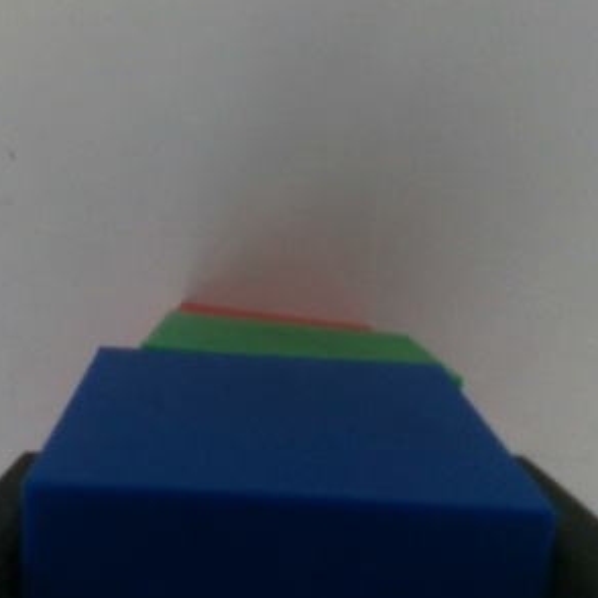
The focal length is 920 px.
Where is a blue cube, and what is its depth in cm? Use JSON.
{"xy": [285, 493], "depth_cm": 10.1}
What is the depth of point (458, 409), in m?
0.13
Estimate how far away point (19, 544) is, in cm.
9.6
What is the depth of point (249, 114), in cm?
23.1
